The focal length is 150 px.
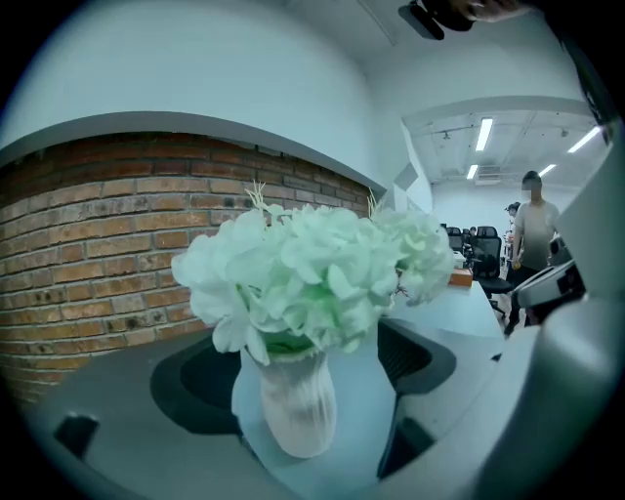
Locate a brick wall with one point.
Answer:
(88,263)

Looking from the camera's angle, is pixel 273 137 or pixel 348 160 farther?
pixel 348 160

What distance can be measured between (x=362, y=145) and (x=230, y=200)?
2.960 ft

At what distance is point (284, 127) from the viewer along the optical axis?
1.424 feet

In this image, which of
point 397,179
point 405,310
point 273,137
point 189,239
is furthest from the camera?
point 397,179

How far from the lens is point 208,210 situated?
414mm

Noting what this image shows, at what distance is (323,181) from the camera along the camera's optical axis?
0.776 m

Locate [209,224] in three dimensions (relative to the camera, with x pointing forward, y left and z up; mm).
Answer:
(420, 336, 93)

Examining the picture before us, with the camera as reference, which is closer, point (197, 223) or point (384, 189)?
point (197, 223)

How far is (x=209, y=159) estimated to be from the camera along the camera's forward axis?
0.392 m

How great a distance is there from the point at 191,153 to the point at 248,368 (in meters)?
0.660

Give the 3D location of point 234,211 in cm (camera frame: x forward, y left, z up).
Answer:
(47.6, 27.3, 14.5)

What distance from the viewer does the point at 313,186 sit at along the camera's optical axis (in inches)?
28.62

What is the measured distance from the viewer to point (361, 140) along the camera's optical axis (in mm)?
819

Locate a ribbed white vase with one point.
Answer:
[288,411]

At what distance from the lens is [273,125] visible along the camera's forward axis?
40.6 centimetres

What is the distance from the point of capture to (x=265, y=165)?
53.8cm

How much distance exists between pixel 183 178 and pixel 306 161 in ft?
1.826

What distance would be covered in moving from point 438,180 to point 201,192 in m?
6.474
